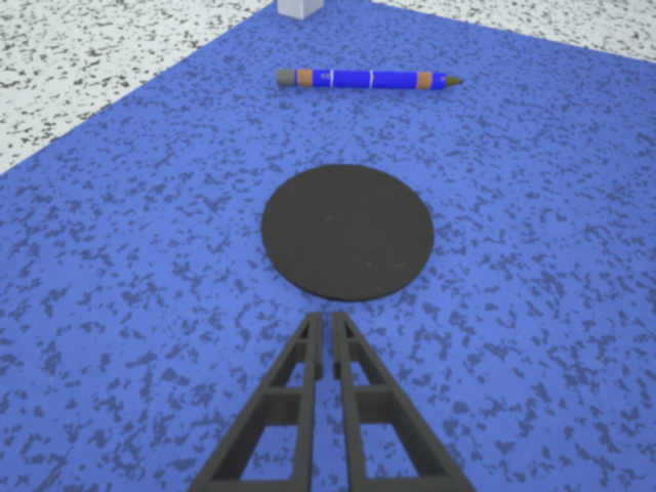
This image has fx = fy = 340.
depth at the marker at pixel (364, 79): 26.2 cm.
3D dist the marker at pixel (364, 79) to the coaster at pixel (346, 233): 14.9 cm.
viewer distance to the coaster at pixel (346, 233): 17.9 cm.
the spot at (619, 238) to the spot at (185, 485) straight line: 24.0 cm.
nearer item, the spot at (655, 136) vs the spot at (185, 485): The spot at (185, 485).
